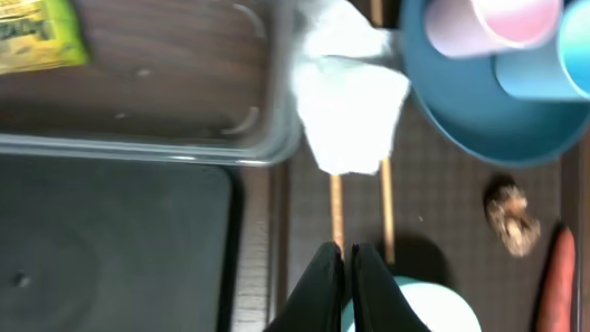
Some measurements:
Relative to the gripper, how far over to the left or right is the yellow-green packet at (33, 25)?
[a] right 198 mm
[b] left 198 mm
[b] left 198 mm
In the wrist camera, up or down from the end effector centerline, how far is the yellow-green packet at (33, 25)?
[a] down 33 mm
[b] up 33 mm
[b] up 33 mm
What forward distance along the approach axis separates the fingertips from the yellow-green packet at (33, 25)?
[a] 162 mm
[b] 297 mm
[a] 162 mm
